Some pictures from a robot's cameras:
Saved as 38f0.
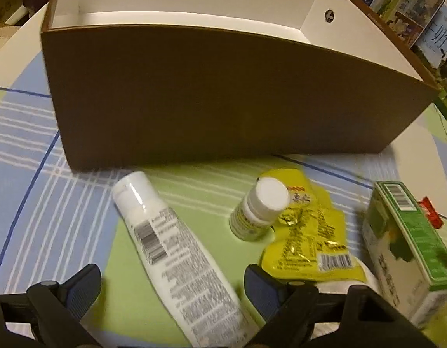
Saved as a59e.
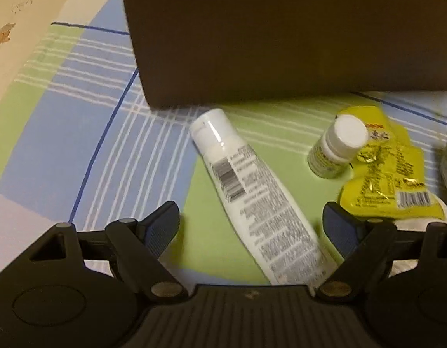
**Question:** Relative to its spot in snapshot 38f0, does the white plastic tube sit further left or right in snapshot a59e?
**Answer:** Right.

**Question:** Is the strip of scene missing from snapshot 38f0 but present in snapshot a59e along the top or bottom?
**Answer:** Bottom.

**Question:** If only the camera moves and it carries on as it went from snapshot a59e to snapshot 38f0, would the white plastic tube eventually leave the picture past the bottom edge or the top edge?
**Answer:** The bottom edge.

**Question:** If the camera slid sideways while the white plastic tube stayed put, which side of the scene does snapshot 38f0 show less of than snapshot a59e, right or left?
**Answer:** Left.

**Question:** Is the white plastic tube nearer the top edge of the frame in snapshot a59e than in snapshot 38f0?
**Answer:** Yes.

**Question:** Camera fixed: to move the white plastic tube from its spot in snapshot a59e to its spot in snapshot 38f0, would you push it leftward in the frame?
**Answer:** Yes.

